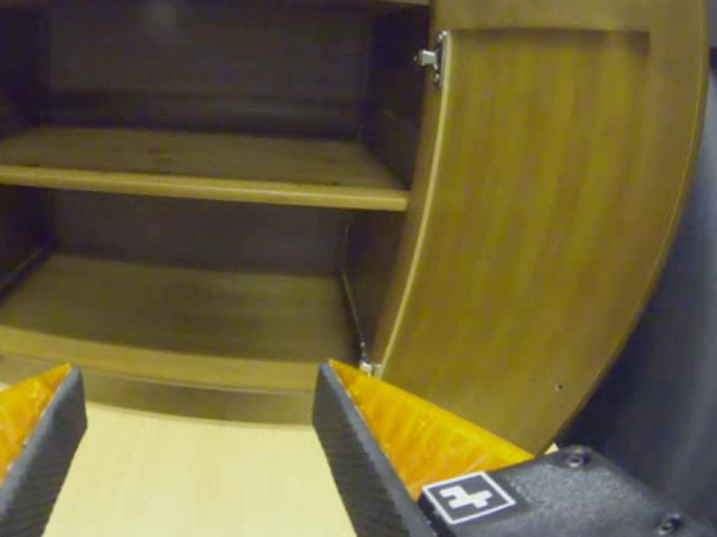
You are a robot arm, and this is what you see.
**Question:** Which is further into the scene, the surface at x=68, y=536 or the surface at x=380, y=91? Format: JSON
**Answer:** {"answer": "surface at x=380, y=91"}

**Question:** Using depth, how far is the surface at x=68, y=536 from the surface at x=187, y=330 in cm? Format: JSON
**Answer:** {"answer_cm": 38.2}

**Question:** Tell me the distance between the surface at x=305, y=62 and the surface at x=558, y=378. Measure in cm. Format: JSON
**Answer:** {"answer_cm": 66.2}

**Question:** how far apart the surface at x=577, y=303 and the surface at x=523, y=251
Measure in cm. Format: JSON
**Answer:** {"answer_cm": 6.9}

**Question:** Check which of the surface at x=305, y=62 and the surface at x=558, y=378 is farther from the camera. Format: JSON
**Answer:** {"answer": "surface at x=305, y=62"}

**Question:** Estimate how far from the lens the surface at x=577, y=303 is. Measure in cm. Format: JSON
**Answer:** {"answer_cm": 27.2}

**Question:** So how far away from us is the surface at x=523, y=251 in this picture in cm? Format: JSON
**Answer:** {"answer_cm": 32.7}

